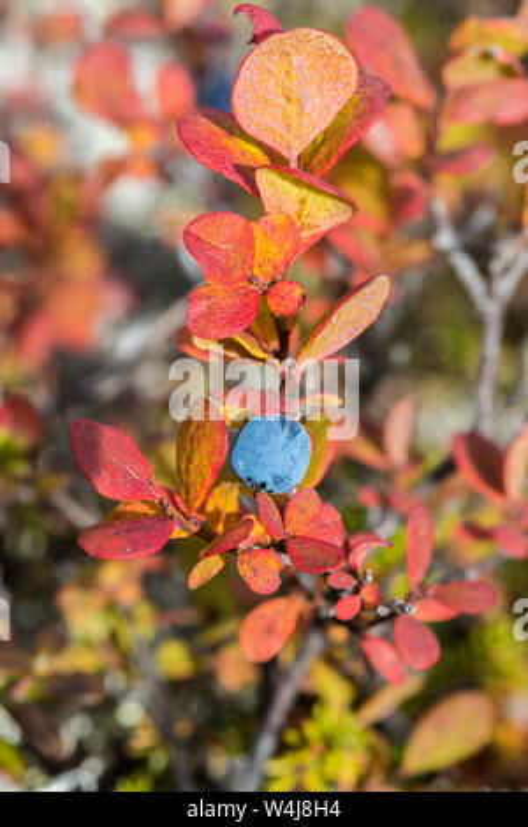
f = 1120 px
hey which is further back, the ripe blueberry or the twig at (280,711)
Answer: twig
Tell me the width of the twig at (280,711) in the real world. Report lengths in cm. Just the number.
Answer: 0.3
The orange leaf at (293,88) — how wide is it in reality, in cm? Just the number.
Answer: 1.3
